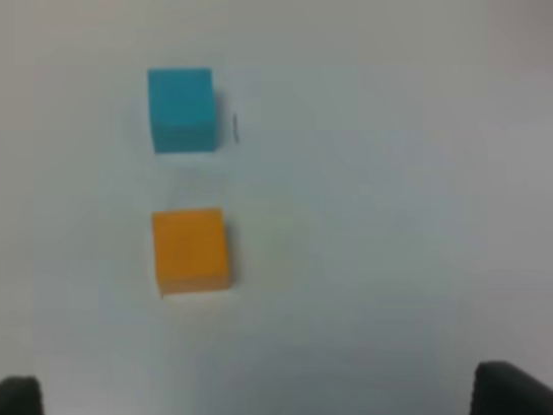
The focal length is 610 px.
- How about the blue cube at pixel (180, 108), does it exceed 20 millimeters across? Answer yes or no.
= yes
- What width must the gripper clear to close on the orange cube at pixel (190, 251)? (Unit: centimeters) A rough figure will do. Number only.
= 4
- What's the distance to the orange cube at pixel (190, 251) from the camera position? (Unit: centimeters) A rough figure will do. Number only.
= 34
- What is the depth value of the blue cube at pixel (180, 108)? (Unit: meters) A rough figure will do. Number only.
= 0.37
